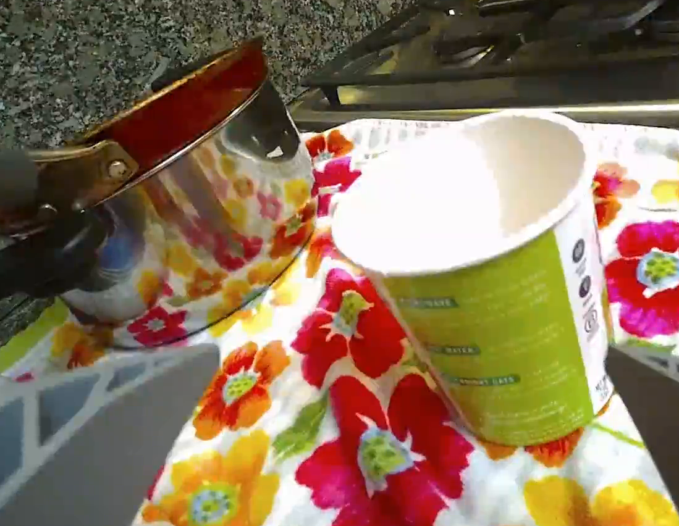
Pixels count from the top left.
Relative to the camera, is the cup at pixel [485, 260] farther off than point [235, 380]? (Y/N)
N.

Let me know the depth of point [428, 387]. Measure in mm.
248 millimeters.

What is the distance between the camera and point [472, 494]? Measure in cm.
20.3 centimeters.

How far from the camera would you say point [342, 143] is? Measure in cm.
47.7 centimeters.

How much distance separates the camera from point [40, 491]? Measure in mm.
74 millimeters.

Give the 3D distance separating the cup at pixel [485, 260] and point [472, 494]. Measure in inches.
3.7 inches.

